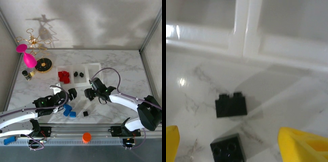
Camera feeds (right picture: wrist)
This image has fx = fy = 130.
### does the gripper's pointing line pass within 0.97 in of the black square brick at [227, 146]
no

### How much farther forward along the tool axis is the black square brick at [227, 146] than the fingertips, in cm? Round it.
3 cm

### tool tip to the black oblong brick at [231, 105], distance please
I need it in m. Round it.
0.04 m

